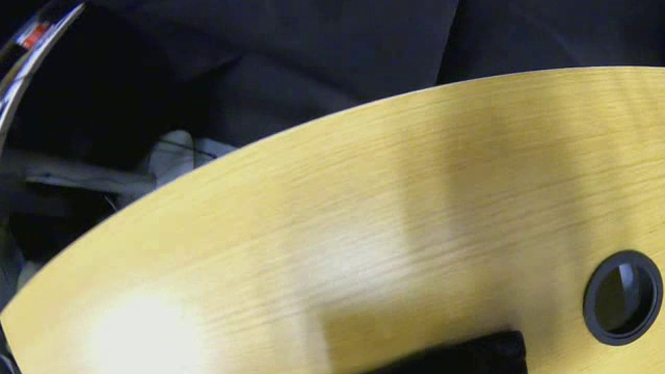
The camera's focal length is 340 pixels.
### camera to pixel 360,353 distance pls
14.0 cm

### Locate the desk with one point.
400,216

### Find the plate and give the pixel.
plate not visible

